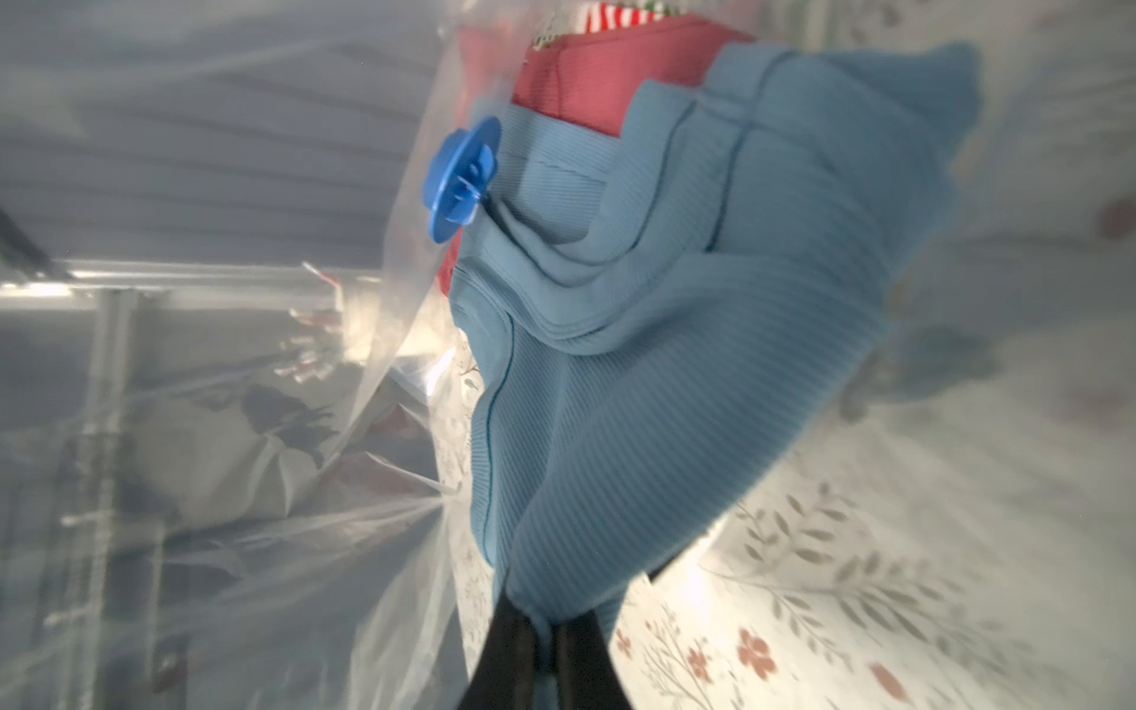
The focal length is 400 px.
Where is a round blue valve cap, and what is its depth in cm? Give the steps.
Pixel: (463, 166)
Edges: (430, 164), (486, 189)
Span in the image = √((486 - 430)² + (189 - 164)²) = 61 px
Real span ≈ 2.5 cm
Depth = focal length × real span / span in the image = 400 × 2.5 / 61 = 16.4 cm
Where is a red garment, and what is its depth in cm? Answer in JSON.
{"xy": [581, 77], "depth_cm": 15.9}
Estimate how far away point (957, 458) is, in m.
0.106
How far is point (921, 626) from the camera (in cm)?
11.4
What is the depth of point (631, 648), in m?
0.224
